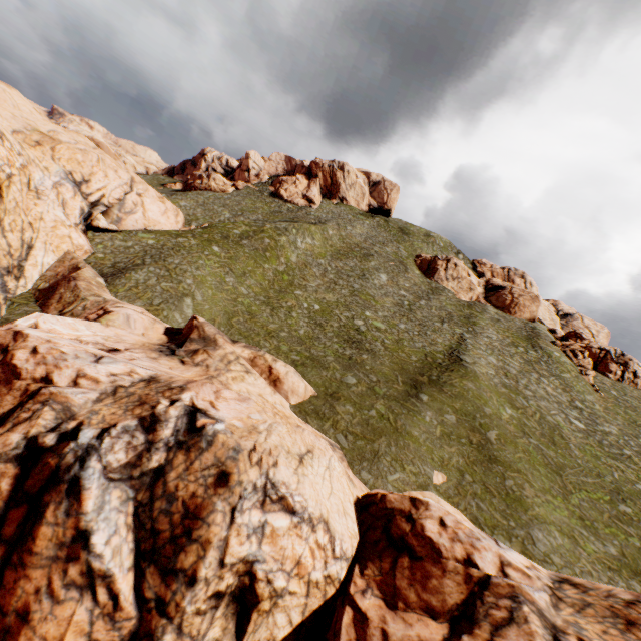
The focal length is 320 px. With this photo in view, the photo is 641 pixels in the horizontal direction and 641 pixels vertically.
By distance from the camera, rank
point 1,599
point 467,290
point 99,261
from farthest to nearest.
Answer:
1. point 467,290
2. point 99,261
3. point 1,599

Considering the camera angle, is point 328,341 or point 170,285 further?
point 328,341

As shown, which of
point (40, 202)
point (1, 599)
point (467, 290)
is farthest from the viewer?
point (467, 290)

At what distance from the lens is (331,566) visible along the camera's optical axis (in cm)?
1124

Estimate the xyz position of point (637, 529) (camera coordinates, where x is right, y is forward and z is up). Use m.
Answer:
(20.37, 20.59, -13.42)

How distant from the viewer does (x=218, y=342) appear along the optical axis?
23.9 m

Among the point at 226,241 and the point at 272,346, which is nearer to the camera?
the point at 272,346

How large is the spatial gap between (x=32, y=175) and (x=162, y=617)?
3376 centimetres

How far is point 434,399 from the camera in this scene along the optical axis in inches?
1105

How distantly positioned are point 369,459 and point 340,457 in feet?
6.61

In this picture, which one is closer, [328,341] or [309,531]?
[309,531]

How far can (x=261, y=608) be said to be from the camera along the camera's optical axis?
32.1ft

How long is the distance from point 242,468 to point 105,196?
3696 centimetres

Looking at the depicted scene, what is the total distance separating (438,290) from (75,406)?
2225 inches

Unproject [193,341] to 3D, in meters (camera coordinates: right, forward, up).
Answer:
(-9.18, 23.23, -1.49)

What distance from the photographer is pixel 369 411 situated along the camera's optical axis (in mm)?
24547

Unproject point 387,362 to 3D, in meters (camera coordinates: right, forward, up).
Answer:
(6.84, 32.91, -4.27)

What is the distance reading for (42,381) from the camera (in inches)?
489

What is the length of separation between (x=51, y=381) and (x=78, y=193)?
28.8m

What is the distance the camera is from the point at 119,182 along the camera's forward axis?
36.7 m

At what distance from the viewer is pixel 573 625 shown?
9.23 m

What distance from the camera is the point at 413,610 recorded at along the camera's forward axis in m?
10.1

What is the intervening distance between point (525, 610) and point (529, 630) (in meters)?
0.49
